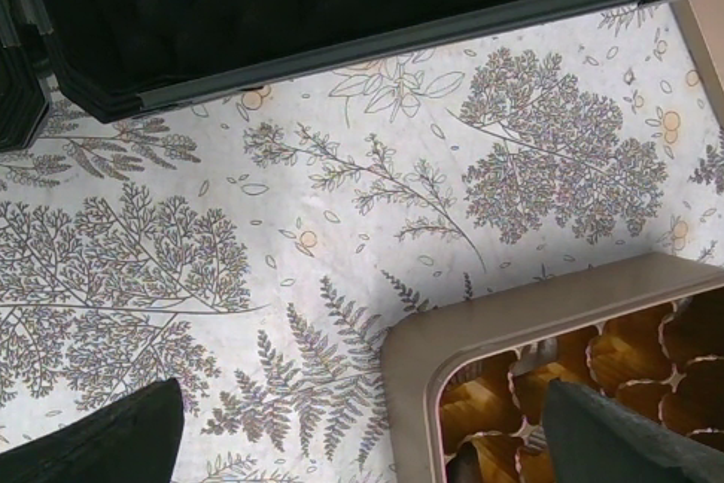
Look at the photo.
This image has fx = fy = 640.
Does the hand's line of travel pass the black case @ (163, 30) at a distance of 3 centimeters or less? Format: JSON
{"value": false}
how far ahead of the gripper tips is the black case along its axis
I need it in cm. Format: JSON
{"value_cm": 11}
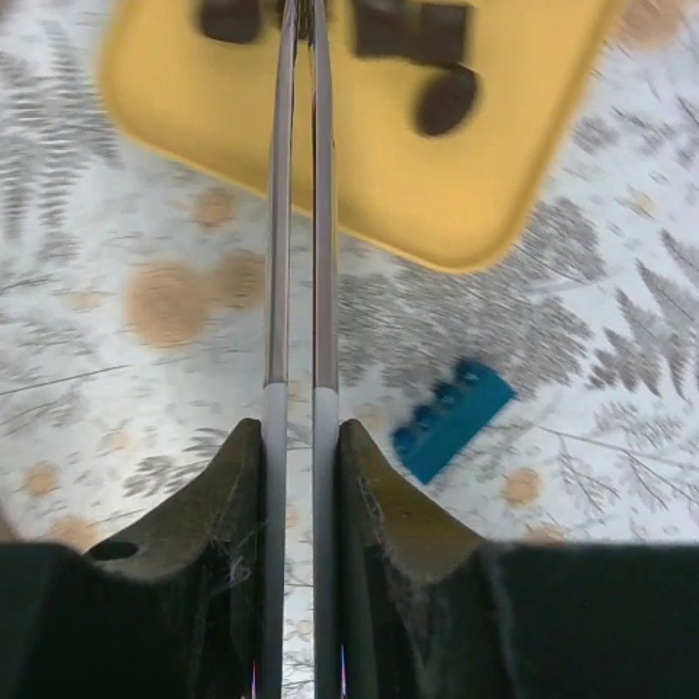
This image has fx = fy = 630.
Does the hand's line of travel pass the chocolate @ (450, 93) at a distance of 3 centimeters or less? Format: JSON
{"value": false}
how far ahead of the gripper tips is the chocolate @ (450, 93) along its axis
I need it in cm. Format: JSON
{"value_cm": 21}
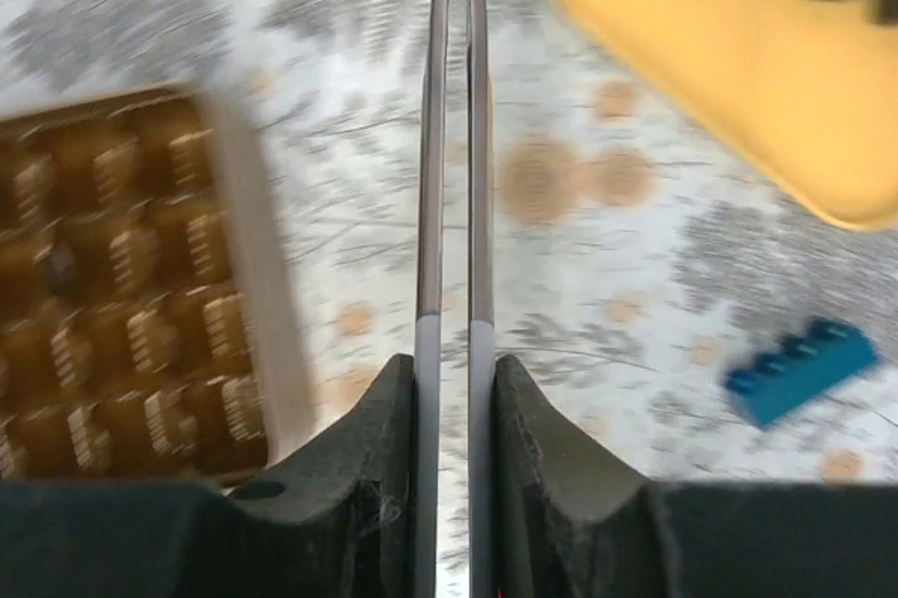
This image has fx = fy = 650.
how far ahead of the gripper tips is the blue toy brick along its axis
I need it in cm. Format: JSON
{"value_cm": 9}
